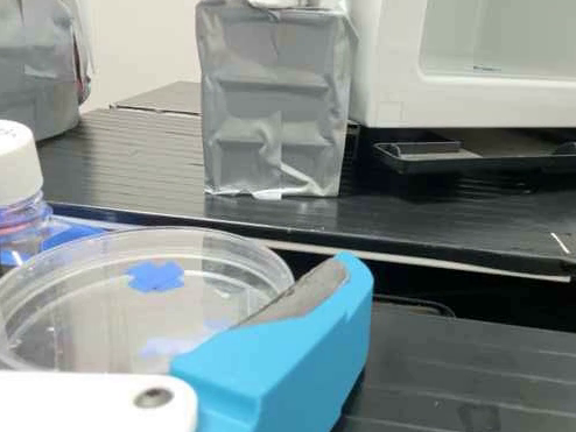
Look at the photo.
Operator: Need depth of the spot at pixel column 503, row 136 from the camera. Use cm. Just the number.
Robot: 41.3
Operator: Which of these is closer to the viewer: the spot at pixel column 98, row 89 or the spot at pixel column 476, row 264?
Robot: spot at pixel column 476, row 264
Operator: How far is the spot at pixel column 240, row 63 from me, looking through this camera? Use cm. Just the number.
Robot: 29.5
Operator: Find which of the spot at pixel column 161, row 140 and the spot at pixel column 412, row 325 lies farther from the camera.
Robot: spot at pixel column 161, row 140
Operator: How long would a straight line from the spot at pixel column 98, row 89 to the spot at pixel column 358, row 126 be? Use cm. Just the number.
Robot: 70.7
